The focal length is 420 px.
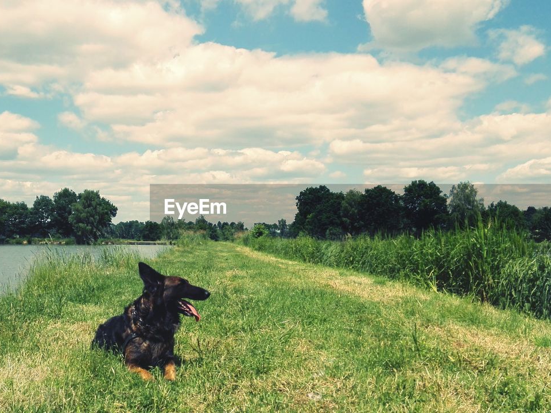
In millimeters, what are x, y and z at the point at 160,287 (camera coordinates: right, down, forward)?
(-1254, 890, 4589)

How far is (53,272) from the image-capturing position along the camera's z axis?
1310cm

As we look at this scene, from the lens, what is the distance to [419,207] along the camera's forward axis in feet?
239

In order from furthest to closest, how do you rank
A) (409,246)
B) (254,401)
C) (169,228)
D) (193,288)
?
(169,228), (409,246), (193,288), (254,401)

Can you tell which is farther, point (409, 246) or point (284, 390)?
point (409, 246)

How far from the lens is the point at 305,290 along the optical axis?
1042 cm

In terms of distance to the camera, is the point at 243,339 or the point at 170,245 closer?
the point at 243,339

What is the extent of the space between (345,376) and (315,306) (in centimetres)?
373

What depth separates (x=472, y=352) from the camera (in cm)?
533

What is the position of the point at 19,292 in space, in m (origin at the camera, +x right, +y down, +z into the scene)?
(-6.71, 2.27, 10.85)

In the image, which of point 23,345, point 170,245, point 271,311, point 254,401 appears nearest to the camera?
point 254,401

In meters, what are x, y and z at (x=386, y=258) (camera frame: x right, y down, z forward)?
(4.40, 2.07, 17.02)

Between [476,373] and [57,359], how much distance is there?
187 inches

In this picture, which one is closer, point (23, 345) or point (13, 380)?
point (13, 380)

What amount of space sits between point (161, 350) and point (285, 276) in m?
9.92

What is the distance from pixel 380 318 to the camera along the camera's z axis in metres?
7.28

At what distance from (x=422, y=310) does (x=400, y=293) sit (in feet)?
8.84

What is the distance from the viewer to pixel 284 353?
5222mm

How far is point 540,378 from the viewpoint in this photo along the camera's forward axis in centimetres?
459

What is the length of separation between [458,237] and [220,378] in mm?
9845

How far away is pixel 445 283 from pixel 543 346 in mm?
6818

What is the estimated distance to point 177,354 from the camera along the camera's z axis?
535 centimetres

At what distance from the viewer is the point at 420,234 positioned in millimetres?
16562
